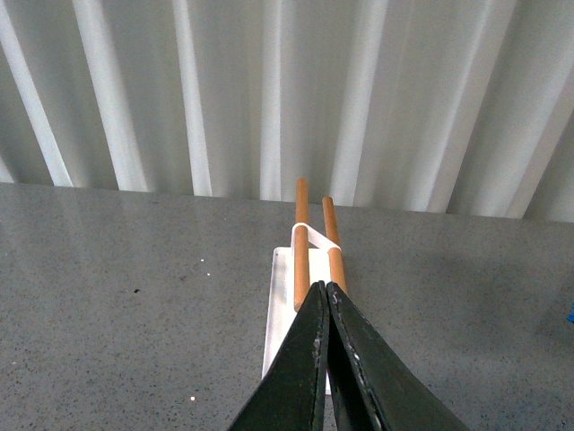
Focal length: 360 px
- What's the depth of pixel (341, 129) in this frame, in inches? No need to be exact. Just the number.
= 26
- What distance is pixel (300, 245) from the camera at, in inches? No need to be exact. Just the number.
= 15
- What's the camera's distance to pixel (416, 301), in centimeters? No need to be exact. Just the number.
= 50
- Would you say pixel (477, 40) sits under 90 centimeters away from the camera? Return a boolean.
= true
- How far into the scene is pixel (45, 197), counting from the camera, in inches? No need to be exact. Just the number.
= 28
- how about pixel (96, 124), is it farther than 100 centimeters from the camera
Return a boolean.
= false
